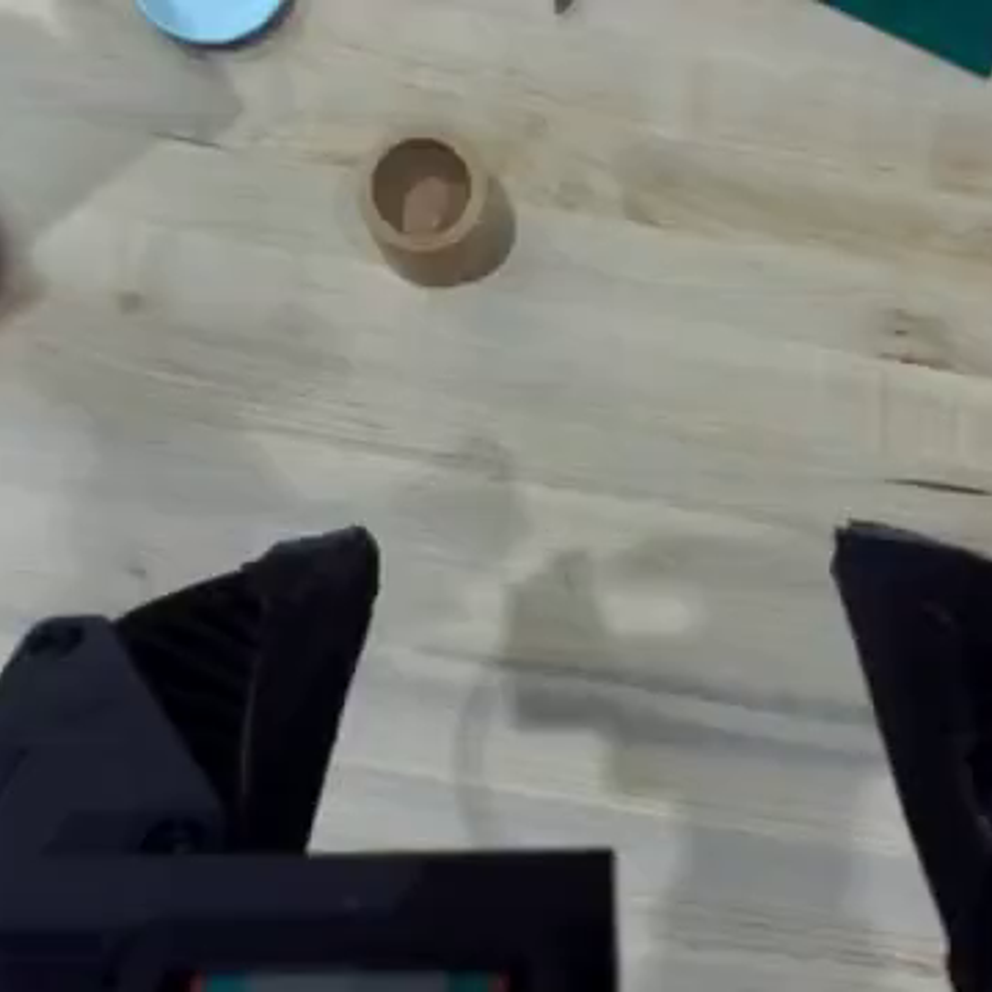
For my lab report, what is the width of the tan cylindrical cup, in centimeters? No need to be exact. Around 6 cm, I'd say.
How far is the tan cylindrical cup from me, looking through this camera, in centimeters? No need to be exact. Depth: 47 cm.
